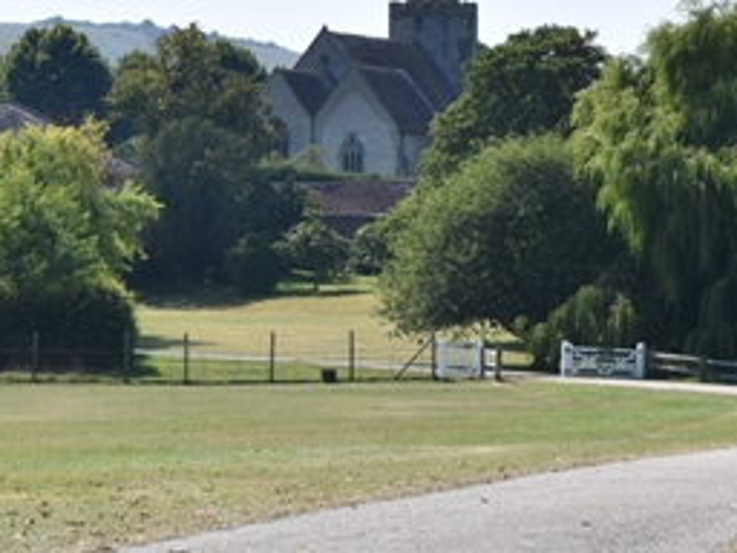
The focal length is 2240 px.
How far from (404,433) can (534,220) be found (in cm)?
3217

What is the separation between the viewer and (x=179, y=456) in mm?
33377

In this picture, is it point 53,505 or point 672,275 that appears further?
point 672,275

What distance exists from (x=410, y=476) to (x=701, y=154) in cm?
3822

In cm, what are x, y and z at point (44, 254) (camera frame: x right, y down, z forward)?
(-1122, -76, 7840)

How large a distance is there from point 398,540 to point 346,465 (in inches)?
429

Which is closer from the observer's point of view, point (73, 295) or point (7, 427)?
point (7, 427)

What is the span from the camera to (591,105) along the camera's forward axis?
69725mm

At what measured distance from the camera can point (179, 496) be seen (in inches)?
943

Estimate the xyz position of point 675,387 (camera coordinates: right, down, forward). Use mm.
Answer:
(8022, 2903, 58458)

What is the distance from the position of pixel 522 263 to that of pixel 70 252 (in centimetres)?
1673

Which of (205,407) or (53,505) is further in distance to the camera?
(205,407)

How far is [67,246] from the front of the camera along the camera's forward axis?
7905cm

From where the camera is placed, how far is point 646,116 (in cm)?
6686

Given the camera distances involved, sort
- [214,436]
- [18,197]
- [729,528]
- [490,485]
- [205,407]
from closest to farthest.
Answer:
1. [729,528]
2. [490,485]
3. [214,436]
4. [205,407]
5. [18,197]

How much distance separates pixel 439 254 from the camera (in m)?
74.0

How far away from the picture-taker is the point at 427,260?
7437 centimetres

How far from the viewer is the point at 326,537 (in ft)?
63.2

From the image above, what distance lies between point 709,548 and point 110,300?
55.8 meters

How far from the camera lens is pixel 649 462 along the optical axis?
30.5 m

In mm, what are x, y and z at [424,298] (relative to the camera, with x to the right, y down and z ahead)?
(1858, 713, 74147)

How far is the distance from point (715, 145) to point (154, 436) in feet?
96.7

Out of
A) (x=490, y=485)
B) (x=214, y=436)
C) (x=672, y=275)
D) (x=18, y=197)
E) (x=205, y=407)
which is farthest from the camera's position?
(x=18, y=197)
